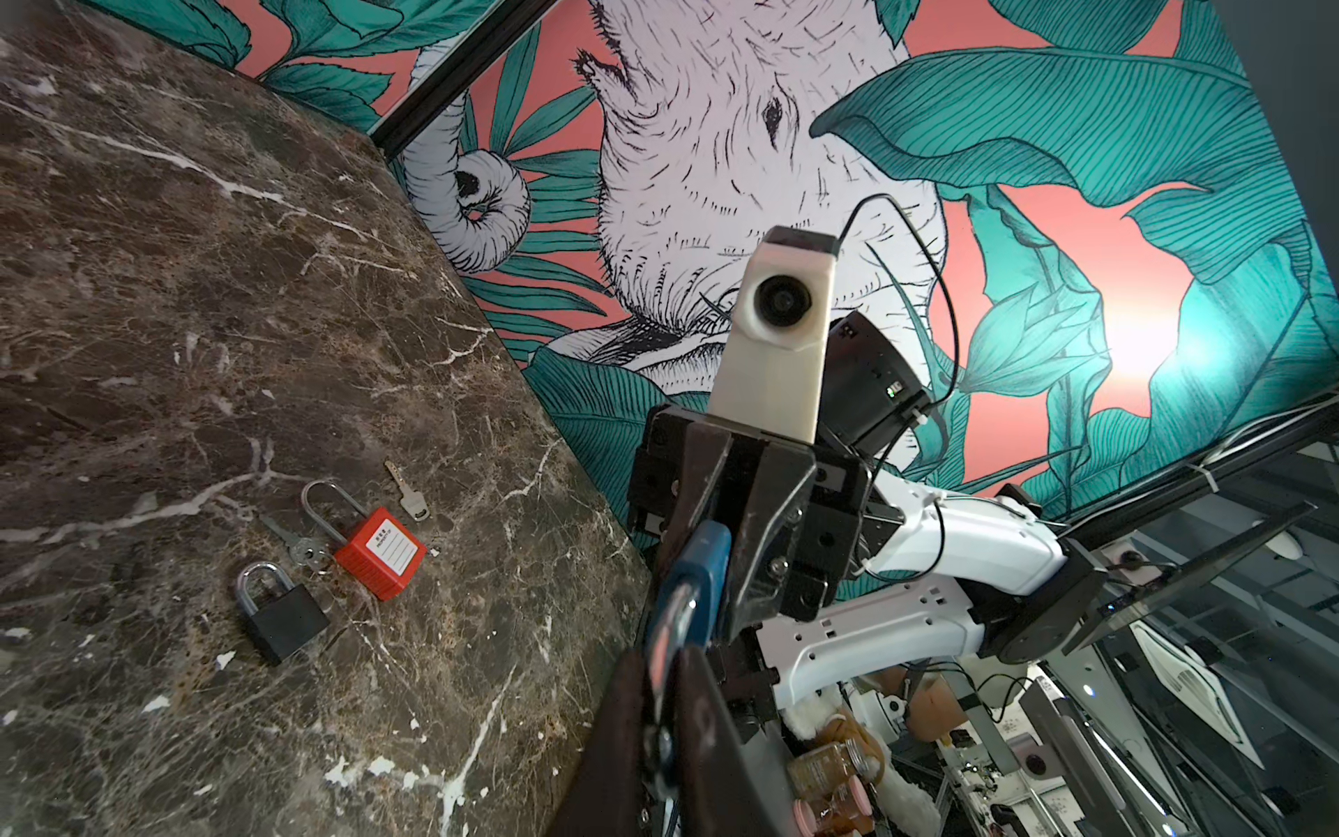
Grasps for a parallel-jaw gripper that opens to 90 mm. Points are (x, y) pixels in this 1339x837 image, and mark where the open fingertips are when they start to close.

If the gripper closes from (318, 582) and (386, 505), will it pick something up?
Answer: Yes

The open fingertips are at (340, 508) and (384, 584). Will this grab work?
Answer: No

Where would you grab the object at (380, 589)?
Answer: [[346, 515], [406, 602]]

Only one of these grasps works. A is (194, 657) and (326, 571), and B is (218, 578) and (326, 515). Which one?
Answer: A

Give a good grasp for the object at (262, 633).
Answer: [[220, 643], [312, 582]]

